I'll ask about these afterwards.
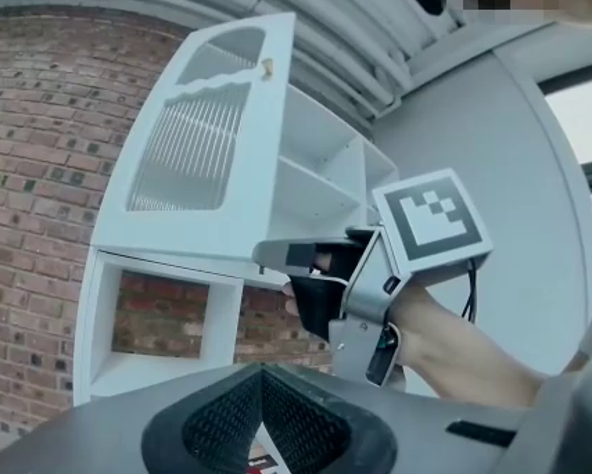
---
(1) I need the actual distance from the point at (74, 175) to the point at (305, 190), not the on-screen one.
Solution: approx. 0.75 m
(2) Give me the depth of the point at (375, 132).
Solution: approx. 1.58 m
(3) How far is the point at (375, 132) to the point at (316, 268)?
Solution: approx. 1.75 m
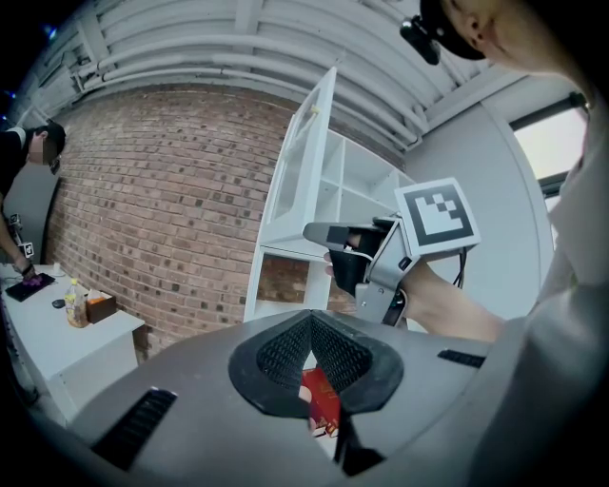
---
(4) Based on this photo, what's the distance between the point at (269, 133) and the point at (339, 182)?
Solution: approx. 0.66 m
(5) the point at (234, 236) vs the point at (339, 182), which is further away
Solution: the point at (234, 236)
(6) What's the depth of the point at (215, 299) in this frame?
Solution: approx. 0.64 m
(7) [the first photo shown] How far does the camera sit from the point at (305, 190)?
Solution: approx. 0.68 m
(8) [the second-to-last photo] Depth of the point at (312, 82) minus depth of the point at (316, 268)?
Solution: approx. 1.12 m
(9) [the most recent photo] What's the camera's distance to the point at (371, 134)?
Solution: approx. 1.21 m
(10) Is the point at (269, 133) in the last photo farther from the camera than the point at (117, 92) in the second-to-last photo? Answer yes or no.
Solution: yes
